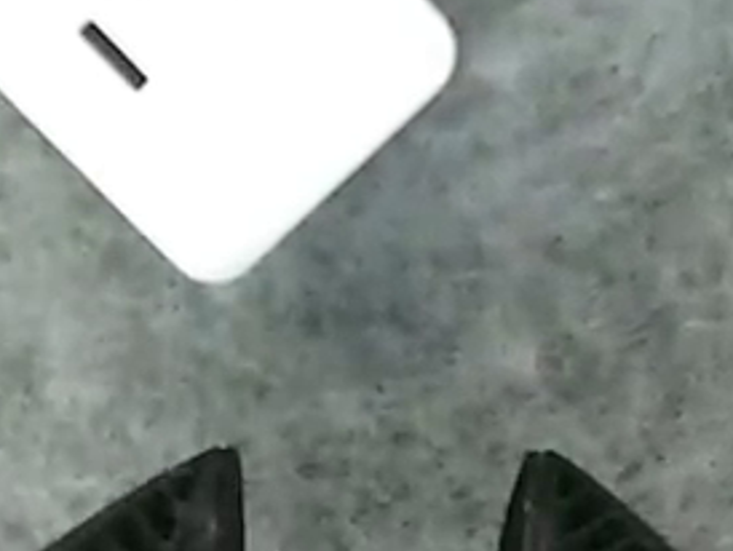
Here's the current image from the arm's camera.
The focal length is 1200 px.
Input: the depth at the point at 135,477?
Options: 13cm | 21cm
Output: 13cm
Input: the depth at the point at 260,20?
Options: 7cm | 10cm | 14cm
Output: 10cm
Input: the depth at the point at 78,84?
Options: 4cm | 10cm | 6cm | 16cm
Output: 10cm
Input: the depth at the point at 327,140?
Options: 6cm | 10cm
Output: 10cm
Input: the depth at the point at 223,421?
Options: 8cm | 13cm
Output: 13cm
Input: the depth at the point at 686,343?
Options: 13cm | 27cm | 57cm
Output: 13cm
Input: Is the point at 707,402 more than 20cm from where the picture was taken?
Options: No | Yes
Output: No
Input: Distance, the point at 327,140 to the point at 686,343?
Options: 7cm | 5cm
Output: 5cm
